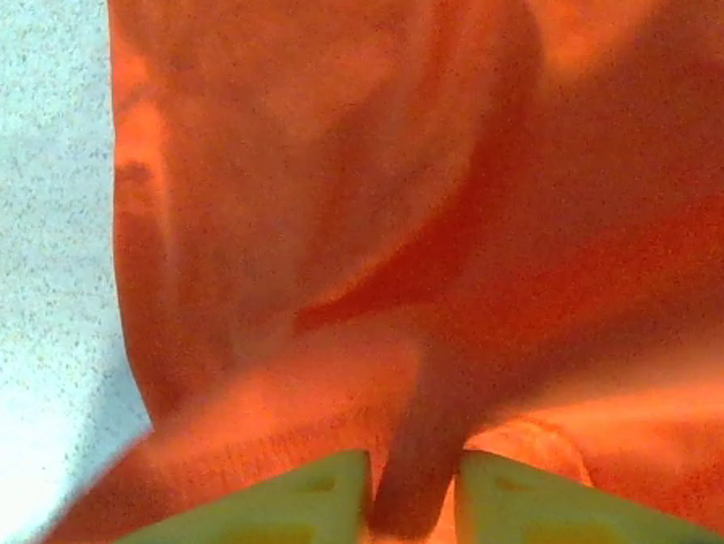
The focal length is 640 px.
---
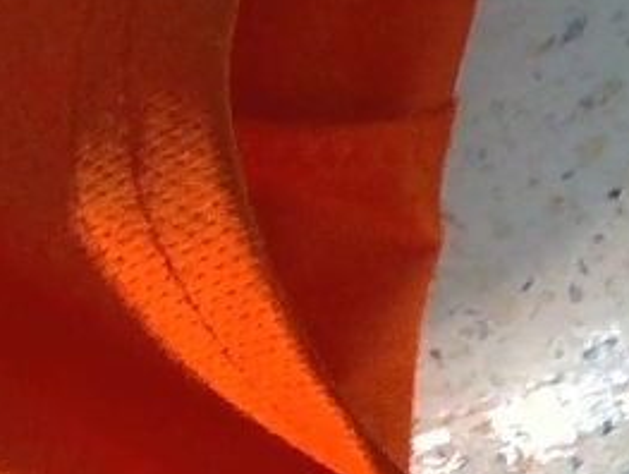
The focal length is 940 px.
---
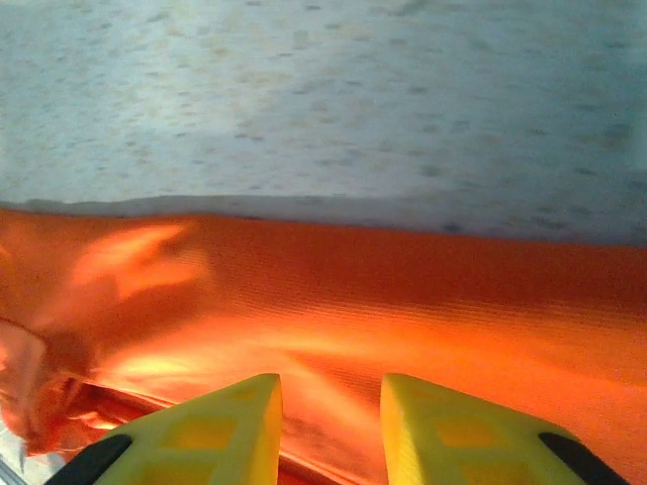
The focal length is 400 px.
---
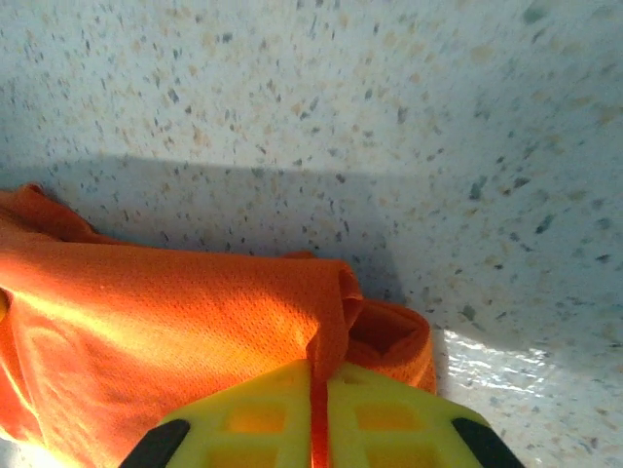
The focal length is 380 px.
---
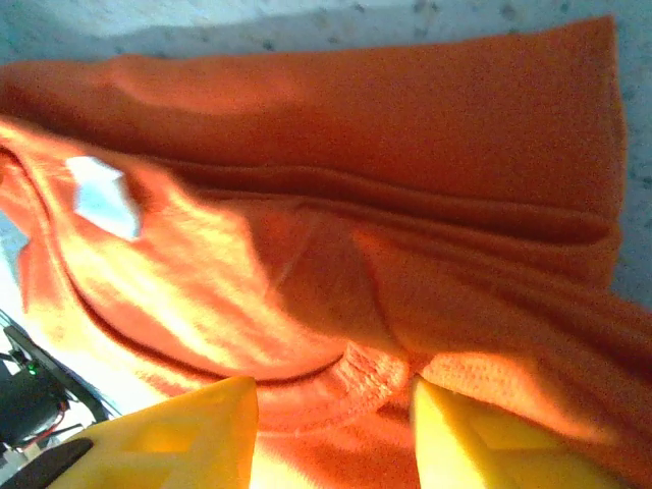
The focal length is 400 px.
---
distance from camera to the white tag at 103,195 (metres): 0.100
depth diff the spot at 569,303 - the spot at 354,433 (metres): -0.036
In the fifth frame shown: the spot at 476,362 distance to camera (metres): 0.074
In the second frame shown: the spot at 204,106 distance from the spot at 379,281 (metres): 0.033
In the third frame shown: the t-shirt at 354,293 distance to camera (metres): 0.131
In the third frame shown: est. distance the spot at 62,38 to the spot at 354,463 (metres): 0.241
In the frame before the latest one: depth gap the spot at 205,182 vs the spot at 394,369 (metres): 0.033
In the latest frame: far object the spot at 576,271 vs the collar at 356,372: collar at 356,372
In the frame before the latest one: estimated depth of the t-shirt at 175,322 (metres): 0.109
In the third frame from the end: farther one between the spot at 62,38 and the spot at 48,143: spot at 48,143
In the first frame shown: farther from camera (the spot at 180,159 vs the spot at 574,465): spot at 180,159
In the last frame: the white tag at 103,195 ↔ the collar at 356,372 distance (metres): 0.077
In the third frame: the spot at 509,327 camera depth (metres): 0.108
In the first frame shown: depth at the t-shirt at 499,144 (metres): 0.226
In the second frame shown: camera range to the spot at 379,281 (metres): 0.127
